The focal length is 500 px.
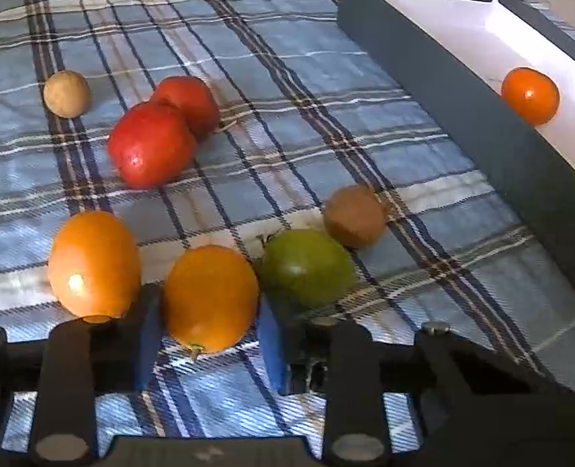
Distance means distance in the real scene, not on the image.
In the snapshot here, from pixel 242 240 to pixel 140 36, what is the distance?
16.4 cm

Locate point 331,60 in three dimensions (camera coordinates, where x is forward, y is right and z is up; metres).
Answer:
(0.301, 0.029, 0.107)

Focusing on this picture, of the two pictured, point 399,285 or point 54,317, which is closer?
point 54,317

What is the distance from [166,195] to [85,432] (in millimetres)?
145

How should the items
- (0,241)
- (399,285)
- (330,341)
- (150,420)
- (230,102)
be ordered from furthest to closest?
(230,102), (399,285), (0,241), (150,420), (330,341)

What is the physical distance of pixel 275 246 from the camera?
0.17m

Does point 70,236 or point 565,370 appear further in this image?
point 565,370

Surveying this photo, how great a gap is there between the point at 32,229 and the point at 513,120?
0.718 ft

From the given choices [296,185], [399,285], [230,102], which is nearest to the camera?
[399,285]

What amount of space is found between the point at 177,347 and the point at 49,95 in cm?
13.7

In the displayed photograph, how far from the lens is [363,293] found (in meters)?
0.19

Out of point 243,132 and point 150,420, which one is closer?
point 150,420

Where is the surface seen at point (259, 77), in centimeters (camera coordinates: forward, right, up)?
(27.0, -1.4, 8.6)

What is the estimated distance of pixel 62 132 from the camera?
0.21m

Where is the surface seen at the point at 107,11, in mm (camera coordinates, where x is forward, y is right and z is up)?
(294, -117, 146)

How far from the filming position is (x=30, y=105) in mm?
220

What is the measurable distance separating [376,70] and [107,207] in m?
0.20

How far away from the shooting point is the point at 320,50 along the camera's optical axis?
306 millimetres

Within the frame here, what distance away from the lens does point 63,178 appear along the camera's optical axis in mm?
194

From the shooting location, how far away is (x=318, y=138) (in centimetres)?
24.5

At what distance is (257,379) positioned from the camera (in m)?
0.15

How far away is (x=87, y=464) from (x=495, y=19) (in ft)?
1.47

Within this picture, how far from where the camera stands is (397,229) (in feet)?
0.71
